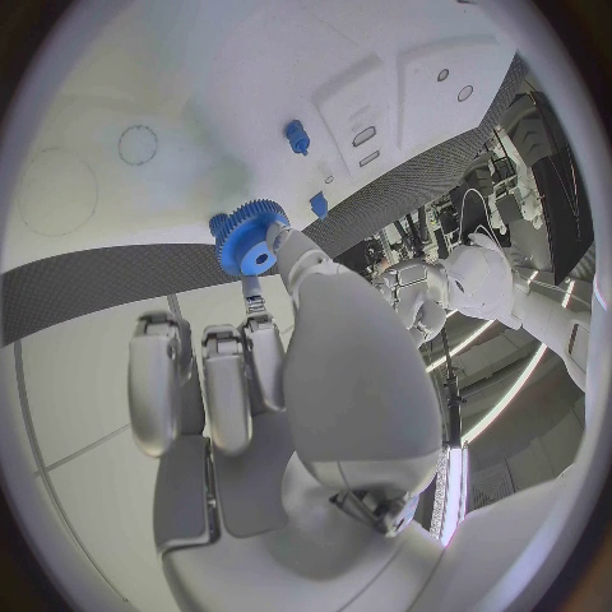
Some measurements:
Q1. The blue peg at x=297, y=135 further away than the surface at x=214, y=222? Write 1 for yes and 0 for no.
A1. 0

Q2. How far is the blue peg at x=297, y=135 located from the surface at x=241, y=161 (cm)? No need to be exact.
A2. Close to 5 centimeters.

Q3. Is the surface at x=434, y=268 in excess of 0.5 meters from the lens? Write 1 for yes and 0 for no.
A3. 0

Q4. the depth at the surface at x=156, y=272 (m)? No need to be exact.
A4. Close to 0.19 meters.

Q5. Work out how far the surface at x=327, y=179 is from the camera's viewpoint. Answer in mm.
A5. Somewhere near 157 millimeters.

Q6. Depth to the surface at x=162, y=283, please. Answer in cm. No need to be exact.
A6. The camera is 22 centimeters from the surface at x=162, y=283.

